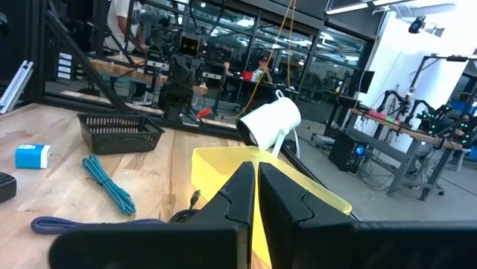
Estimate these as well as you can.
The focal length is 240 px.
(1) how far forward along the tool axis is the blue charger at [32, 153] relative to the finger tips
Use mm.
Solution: 246 mm.
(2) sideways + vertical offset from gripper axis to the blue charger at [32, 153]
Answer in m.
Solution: 0.333 m left and 0.108 m down.
